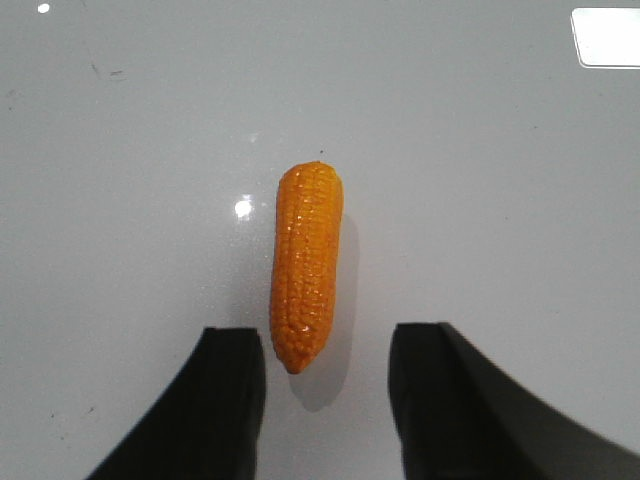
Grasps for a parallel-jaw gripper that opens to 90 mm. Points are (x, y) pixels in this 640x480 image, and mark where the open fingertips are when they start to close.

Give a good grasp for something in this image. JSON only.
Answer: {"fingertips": [[261, 266], [355, 268]]}

